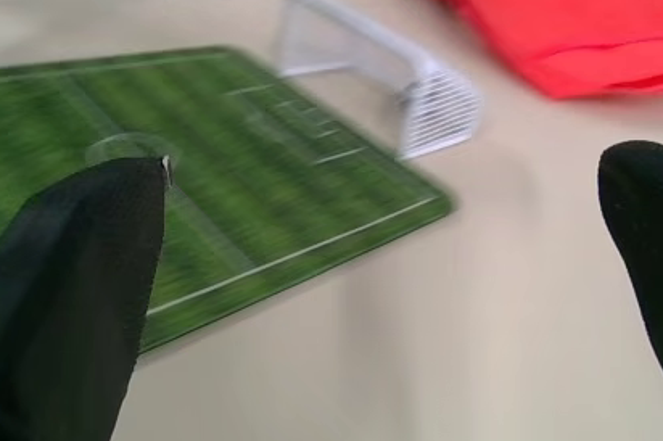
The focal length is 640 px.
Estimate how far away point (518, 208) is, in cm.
31.4
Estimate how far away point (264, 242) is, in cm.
24.6
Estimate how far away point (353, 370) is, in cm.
19.8
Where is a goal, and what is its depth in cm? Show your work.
Position in the image: (324, 37)
Endpoints: (284, 15), (466, 139)
Size in pixels = sqrt((466 - 284)^2 + (139 - 15)^2) = 220 px
True size ≈ 12.7 cm
Depth = focal length * true size / size in pixels = 640 * 12.7 / 220 = 36.9 cm
